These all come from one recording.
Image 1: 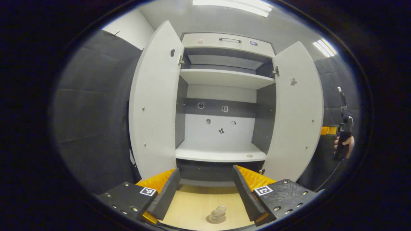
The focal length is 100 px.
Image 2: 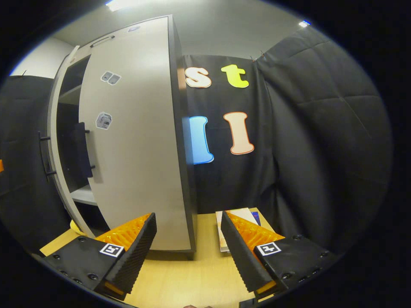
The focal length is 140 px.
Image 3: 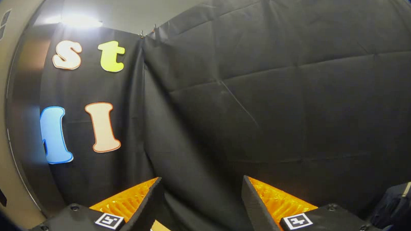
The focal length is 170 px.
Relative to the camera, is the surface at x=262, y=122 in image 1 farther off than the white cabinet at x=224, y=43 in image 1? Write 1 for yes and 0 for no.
1
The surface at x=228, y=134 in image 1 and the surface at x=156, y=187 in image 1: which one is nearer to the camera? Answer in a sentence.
Looking at the surface at x=228, y=134 in image 1 and the surface at x=156, y=187 in image 1, the camera sits closer to the surface at x=156, y=187 in image 1.
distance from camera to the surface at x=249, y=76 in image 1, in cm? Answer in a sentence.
The surface at x=249, y=76 in image 1 sits 44.5 centimeters from the camera.
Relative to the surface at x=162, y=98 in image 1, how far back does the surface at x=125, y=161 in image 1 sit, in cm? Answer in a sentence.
The depth of the surface at x=125, y=161 in image 1 exceeds that of the surface at x=162, y=98 in image 1 by 40.3 centimeters.
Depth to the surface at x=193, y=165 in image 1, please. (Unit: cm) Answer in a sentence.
Measured from the camera, the surface at x=193, y=165 in image 1 is 65.5 centimeters away.
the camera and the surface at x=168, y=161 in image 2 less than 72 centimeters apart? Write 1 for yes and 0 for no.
1
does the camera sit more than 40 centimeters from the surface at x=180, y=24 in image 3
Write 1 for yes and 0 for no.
1
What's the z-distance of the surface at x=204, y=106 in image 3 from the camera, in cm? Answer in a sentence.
Looking through the camera, the surface at x=204, y=106 in image 3 is about 71.4 centimeters away.
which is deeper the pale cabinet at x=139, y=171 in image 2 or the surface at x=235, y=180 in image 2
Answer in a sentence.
Between the pale cabinet at x=139, y=171 in image 2 and the surface at x=235, y=180 in image 2, the object deeper in the scene is the surface at x=235, y=180 in image 2.
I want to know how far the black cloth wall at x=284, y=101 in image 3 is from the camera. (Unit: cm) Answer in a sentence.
Seen from the camera, the black cloth wall at x=284, y=101 in image 3 lies at a depth of 51.4 centimeters.
